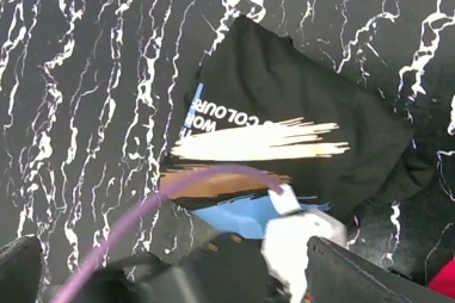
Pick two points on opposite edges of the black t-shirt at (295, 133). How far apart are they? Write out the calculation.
Real span ~ 25.6 cm
Edges: (190, 95), (427, 182)
Apparent span = sqrt((427 - 190)**2 + (182 - 95)**2) = 252 px
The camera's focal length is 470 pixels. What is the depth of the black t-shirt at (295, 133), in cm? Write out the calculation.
Depth = focal length * real span / apparent span = 470 * 25.6 / 252 = 47.7 cm
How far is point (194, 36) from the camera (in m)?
0.586
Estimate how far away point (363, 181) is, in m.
0.438
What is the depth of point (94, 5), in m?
0.667
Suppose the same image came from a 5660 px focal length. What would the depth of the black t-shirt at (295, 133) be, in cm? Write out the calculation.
Depth = focal length * real span / apparent span = 5660 * 25.6 / 252 = 575.0 cm
